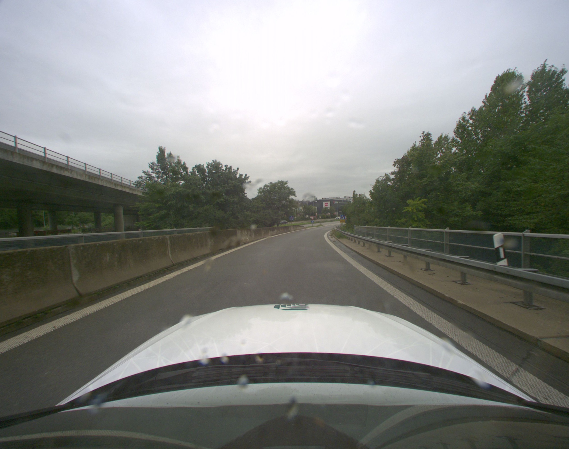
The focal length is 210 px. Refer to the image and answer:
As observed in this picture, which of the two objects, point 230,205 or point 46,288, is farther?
point 230,205

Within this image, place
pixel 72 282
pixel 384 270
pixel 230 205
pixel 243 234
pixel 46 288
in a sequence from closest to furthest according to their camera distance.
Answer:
pixel 46 288
pixel 72 282
pixel 384 270
pixel 243 234
pixel 230 205

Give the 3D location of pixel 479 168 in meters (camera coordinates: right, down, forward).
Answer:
(19.16, -5.47, 21.41)

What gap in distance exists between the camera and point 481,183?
56.1ft

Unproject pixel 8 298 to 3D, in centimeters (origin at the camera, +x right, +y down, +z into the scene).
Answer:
(-405, 107, 307)

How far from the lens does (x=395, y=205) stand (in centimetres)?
1490

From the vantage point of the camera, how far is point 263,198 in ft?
119

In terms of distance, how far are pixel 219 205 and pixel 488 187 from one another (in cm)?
2017

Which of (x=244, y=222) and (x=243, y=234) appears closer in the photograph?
(x=243, y=234)

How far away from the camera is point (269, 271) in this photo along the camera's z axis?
671 cm

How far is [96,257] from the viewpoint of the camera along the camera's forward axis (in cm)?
451

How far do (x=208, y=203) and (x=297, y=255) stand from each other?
10485 millimetres

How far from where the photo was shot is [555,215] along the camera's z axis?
8822mm

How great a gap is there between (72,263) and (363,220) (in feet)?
70.1

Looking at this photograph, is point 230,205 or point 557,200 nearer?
point 557,200

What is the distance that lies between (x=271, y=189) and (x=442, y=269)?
35466 millimetres

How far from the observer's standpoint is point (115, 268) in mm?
4968

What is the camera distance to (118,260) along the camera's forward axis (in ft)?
16.5

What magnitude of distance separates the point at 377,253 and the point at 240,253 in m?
6.37

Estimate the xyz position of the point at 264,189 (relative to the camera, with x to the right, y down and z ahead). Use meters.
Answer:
(-4.55, -6.37, 41.10)

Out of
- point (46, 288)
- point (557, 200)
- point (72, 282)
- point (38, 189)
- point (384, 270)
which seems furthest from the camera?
point (38, 189)

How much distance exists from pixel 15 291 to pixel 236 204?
17.5m

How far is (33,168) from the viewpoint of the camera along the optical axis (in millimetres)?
15183
